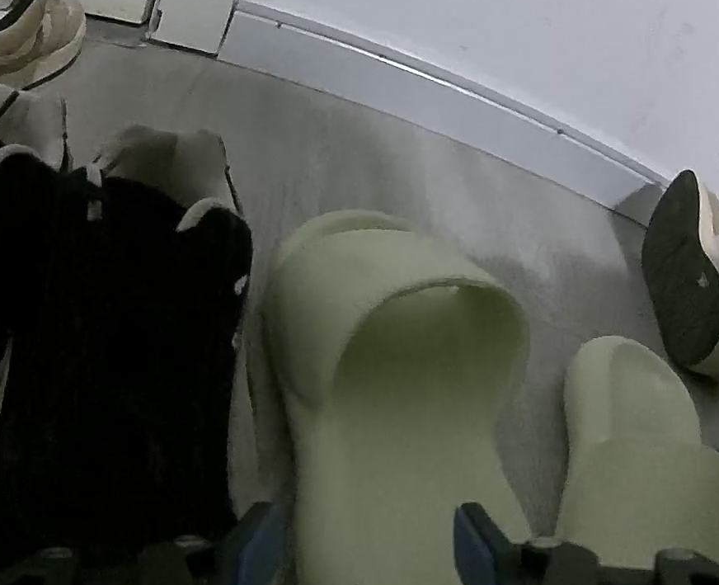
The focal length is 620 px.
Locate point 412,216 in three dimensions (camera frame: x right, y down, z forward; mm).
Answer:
(38, -54, 439)

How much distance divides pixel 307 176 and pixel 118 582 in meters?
0.369

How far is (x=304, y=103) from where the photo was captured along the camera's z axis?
515 millimetres

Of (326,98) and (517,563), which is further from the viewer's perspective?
(326,98)

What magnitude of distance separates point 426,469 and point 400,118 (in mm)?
387

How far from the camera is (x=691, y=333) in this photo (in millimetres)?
421

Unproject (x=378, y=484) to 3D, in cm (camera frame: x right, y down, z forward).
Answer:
(0.8, 7.9, 24.8)

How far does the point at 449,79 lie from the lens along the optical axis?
544 millimetres

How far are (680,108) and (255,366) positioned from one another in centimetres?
51.5

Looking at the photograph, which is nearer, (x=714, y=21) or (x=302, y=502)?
(x=302, y=502)

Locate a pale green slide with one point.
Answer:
(401,386)

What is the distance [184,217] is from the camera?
0.665 ft

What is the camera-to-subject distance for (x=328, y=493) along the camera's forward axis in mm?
235

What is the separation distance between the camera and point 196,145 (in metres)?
0.264

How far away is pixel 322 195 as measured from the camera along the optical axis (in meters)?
0.415

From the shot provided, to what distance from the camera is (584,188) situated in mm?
605

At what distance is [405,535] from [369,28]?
0.441 m
